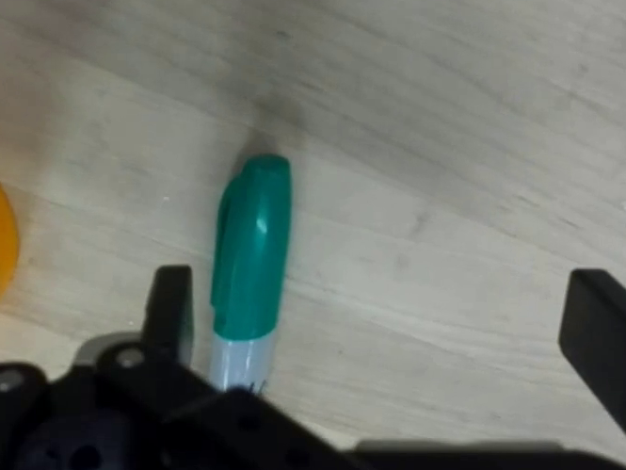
Q1. Can you measure the spot at column 471, row 98 to the marker @ column 250, row 267? (in centimetres)
A1. roughly 7.4 cm

Q2. Which object, the spot at column 265, row 236 or the spot at column 127, row 372, has more distance to the camera?
A2. the spot at column 265, row 236

Q3. Let me know the depth of the marker @ column 250, row 267. (in centimetres)
A3. roughly 18.4 cm

